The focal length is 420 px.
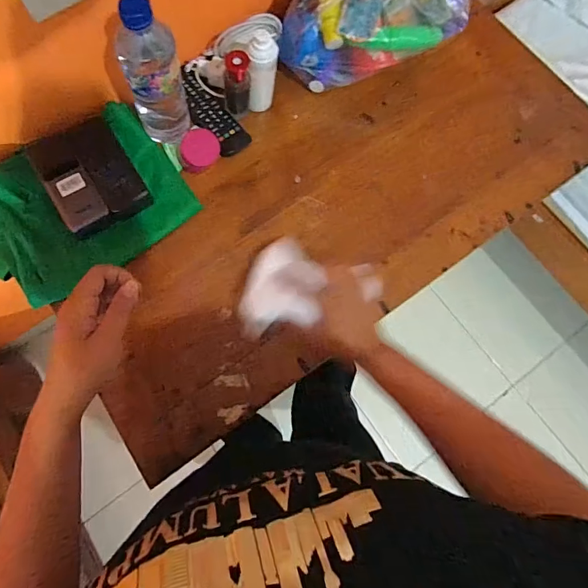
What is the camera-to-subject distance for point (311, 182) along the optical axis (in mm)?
577

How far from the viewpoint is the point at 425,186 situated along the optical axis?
1.963ft

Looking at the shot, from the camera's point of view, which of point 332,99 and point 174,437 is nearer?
point 174,437

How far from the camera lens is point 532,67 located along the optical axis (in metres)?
0.645

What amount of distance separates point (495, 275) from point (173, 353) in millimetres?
1174

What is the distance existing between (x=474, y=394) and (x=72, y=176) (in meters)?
1.291

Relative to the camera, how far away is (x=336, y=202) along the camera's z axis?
0.576 metres

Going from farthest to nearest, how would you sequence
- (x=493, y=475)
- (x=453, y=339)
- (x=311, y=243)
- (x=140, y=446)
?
1. (x=453, y=339)
2. (x=311, y=243)
3. (x=140, y=446)
4. (x=493, y=475)

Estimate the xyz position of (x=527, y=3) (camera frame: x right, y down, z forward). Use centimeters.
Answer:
(52.5, -66.9, 94.1)

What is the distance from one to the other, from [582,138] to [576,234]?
18.69 inches

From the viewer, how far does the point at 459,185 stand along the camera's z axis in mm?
605

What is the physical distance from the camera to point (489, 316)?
145.4 centimetres

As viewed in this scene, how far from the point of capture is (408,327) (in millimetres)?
1436

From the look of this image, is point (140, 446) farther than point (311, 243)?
No

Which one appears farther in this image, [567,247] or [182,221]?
[567,247]

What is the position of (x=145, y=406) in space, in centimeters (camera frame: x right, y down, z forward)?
(-18.3, 13.0, 50.7)

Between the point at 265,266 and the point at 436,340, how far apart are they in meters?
1.015

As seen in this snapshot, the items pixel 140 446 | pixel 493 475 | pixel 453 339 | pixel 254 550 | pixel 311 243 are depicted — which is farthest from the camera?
pixel 453 339

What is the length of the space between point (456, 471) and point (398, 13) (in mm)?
527

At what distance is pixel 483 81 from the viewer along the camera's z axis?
639 mm

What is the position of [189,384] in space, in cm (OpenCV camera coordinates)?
(-13.4, 10.6, 52.3)

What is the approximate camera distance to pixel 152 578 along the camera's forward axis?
8.99 inches

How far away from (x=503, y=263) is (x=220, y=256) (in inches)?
43.53
